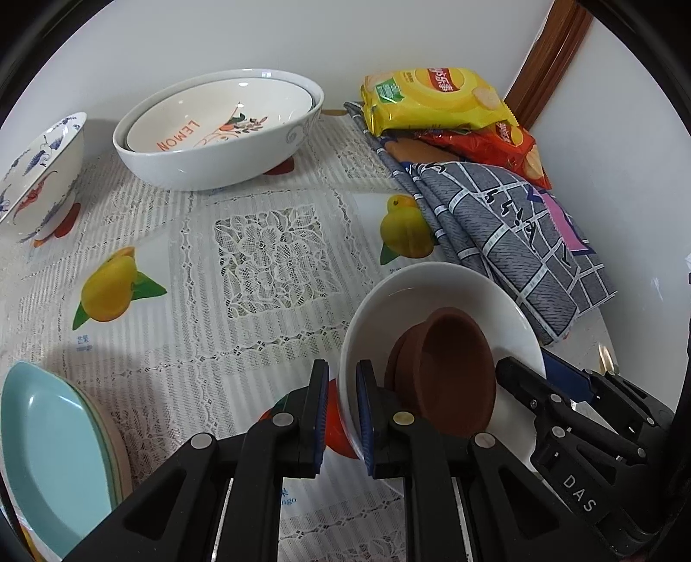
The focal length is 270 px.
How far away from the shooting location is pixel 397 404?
85mm

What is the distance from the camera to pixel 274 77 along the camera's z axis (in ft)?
0.686

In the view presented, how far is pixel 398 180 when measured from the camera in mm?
242

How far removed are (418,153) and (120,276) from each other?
1.044 feet

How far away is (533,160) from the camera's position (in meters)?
0.250

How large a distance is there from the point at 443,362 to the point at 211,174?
0.189 metres

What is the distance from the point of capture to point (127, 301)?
0.142 m

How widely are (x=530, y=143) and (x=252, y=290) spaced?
0.391 meters

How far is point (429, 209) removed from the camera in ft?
0.715

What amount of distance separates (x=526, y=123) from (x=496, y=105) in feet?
0.922

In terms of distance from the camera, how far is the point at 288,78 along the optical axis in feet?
0.679

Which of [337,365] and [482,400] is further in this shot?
[337,365]

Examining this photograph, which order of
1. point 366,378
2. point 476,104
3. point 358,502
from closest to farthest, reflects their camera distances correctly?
point 366,378
point 358,502
point 476,104

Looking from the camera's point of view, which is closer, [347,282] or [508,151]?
[347,282]

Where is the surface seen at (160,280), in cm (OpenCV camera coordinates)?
(-12.5, -1.4, 15.4)

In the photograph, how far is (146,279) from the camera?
15.1 centimetres

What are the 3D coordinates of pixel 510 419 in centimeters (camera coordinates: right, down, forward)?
(9.8, 6.9, 12.1)
